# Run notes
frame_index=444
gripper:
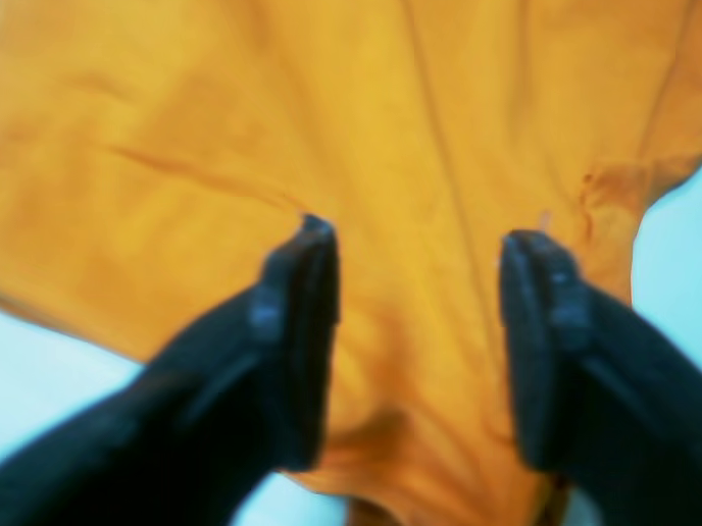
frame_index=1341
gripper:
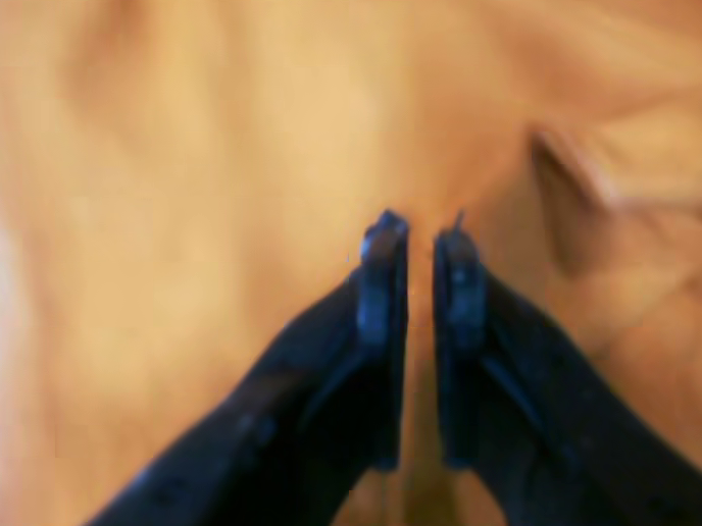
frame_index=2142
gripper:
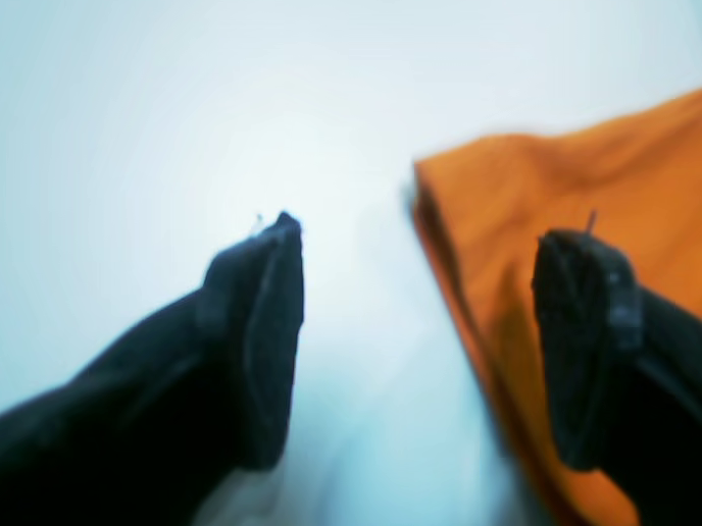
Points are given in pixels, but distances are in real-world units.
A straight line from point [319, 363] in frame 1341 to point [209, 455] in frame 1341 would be 2 centimetres long.
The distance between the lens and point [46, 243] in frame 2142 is 13 centimetres.
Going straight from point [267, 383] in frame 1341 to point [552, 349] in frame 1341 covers 4 centimetres.
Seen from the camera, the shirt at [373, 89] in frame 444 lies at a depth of 27 centimetres.
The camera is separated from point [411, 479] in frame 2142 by 13 centimetres.
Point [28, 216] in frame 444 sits 26 centimetres from the camera.
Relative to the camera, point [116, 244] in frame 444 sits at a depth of 26 centimetres.
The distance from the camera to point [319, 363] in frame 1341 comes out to 8 centimetres.
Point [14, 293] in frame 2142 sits 13 centimetres from the camera.
